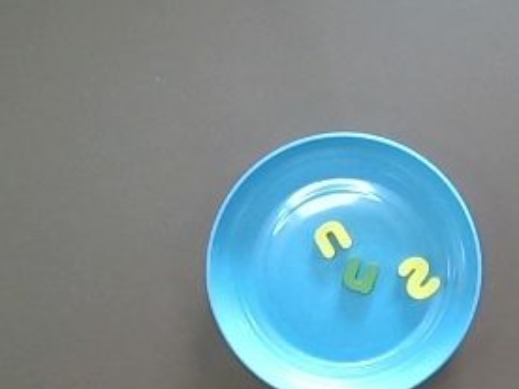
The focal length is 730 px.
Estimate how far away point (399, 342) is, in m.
0.547
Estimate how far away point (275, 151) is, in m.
0.515
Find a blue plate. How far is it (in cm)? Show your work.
Location: (345, 311)
Edge pixels: (247, 173), (440, 366)
Span in the image = sqrt((440 - 247)**2 + (366 - 173)**2) = 273 px
True span ~ 19.7 cm
Distance = focal length * true span / span in the image = 730 * 19.7 / 273 = 52.7 cm
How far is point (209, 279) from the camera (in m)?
0.519
